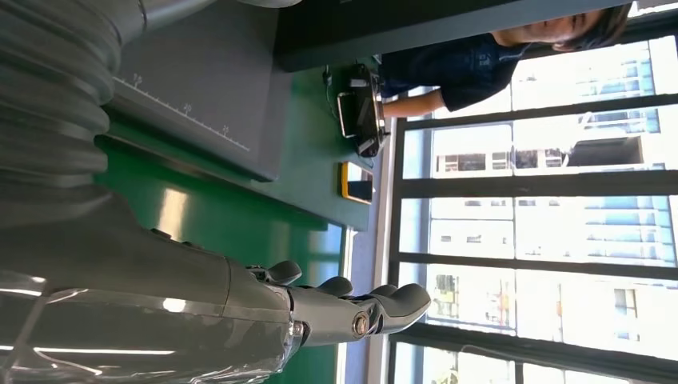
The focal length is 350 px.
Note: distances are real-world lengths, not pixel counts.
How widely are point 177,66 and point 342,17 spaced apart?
20.0cm

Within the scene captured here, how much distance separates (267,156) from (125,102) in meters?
0.175

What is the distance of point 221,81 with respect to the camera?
0.350 meters

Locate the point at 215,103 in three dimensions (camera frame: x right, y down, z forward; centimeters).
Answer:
(-12.2, -9.3, 34.3)

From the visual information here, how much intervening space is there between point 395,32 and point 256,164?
0.213 m

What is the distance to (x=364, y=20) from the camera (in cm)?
38.6

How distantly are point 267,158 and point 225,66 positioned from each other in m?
0.112

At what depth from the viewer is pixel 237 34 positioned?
372 mm

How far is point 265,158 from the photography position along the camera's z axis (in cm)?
41.3

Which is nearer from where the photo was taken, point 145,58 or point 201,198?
point 145,58

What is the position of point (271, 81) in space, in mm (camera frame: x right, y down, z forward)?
(-83, -143, 427)

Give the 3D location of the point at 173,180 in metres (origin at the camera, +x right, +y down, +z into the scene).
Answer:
(-0.185, -0.018, 0.387)

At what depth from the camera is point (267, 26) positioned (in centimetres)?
42.2

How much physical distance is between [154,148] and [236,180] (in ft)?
0.357

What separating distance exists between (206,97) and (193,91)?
16 mm

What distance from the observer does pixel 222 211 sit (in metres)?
0.453

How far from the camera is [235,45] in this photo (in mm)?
369

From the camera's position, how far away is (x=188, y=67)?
31.3 cm

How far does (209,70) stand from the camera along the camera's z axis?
1.102ft
